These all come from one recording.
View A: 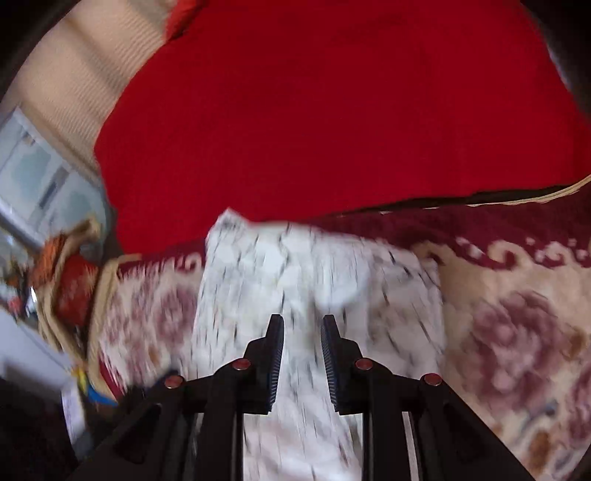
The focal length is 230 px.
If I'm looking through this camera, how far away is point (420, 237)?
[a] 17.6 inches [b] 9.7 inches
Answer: [b] 9.7 inches
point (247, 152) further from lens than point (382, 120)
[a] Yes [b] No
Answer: [a] Yes
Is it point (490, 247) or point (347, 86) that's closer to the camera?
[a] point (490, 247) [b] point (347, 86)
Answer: [a] point (490, 247)
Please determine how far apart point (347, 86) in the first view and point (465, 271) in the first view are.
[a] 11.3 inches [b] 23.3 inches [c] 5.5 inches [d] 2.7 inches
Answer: [a] 11.3 inches
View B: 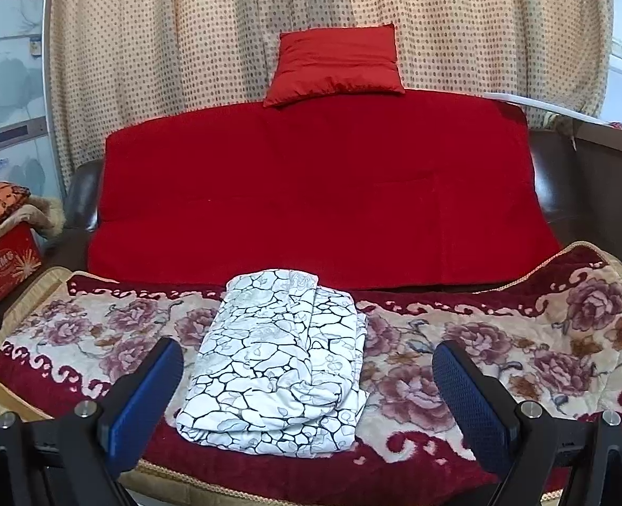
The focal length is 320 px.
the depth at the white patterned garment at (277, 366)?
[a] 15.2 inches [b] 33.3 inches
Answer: [a] 15.2 inches
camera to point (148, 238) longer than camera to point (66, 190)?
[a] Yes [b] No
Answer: [b] No
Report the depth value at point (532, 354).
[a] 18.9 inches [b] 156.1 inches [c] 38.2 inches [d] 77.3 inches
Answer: [a] 18.9 inches
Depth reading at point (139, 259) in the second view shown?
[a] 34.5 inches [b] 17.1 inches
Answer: [a] 34.5 inches
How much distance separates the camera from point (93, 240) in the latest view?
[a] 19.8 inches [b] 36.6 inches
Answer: [b] 36.6 inches
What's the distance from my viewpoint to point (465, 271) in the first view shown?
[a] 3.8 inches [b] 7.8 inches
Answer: [b] 7.8 inches
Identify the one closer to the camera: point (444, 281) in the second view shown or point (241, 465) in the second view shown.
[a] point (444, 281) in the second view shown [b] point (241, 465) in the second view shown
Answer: [b] point (241, 465) in the second view shown
